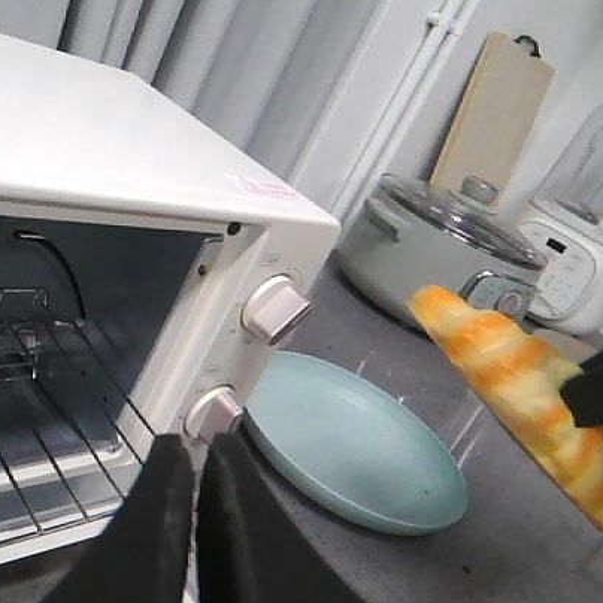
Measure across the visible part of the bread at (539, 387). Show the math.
Real size ≈ 4.8 cm
Endpoints: (502, 420), (570, 362)
Size in pixels = √((570 - 502)² + (420 - 362)²) = 89 px
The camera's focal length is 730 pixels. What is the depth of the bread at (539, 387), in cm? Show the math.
Distance from the camera = focal length × real size / size in pixels = 730 × 4.8 / 89 = 39.4 cm
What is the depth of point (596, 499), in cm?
37.1
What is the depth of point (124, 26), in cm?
65.4
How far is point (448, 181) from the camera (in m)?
1.182
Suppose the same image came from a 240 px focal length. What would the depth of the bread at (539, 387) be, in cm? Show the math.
Distance from the camera = focal length × real size / size in pixels = 240 × 4.8 / 89 = 12.9 cm
